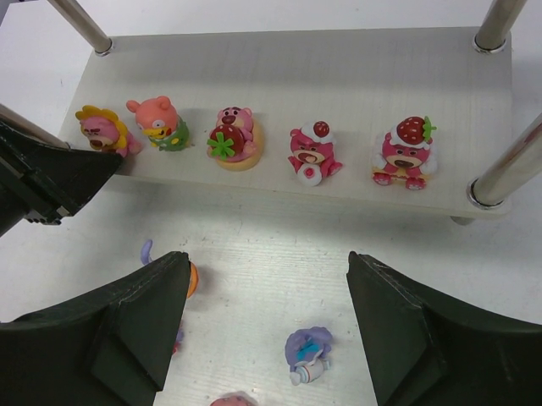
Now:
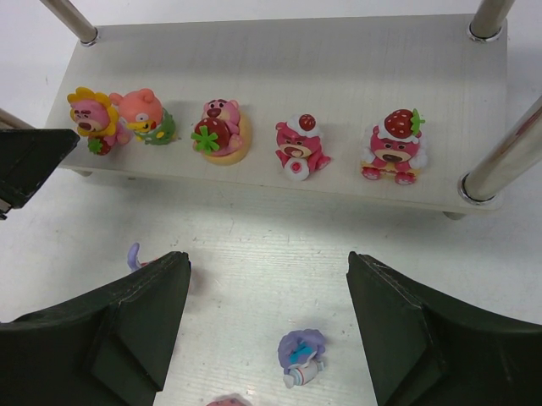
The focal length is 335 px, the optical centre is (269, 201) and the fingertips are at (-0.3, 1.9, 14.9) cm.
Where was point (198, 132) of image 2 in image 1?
[214, 138]
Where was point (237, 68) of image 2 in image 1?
[249, 77]
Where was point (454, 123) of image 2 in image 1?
[462, 131]
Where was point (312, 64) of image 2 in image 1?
[324, 74]
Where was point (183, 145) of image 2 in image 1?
[196, 151]
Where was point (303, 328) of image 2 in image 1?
[309, 326]
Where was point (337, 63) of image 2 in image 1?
[348, 73]
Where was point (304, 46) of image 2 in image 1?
[315, 57]
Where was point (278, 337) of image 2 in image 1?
[284, 336]
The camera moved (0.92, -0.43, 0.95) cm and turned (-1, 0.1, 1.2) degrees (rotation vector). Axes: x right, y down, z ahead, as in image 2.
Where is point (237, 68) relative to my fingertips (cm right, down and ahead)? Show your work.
Same point in image 1: (249, 77)
Lens distortion: small, but the point shifts too little to triangulate reliably
Estimated depth: about 35.8 cm
Right of the camera: about -3.4 cm
Down from the camera: about -14.4 cm
From the fingertips = (right, down, depth) - fingertips = (-3.4, -14.4, 35.8) - (-0.3, 1.9, 14.9) = (-3.1, -16.3, 20.9) cm
Is that point where the fingertips would close? no
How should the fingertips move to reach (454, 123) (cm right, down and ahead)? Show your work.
Same point in image 1: (462, 131)
Lens distortion: small
Without the rotation = (462, 131) rotated by (1, -0.1, -1.2) degrees = (460, 121)
Parallax in x = 460 - 454 = 6 px, too small to triangulate
Estimated depth: about 28.9 cm
Right of the camera: about 16.2 cm
Down from the camera: about -6.8 cm
From the fingertips = (right, down, depth) - fingertips = (16.2, -6.8, 28.9) - (-0.3, 1.9, 14.9) = (16.5, -8.7, 14.0) cm
Is that point where the fingertips would close? no
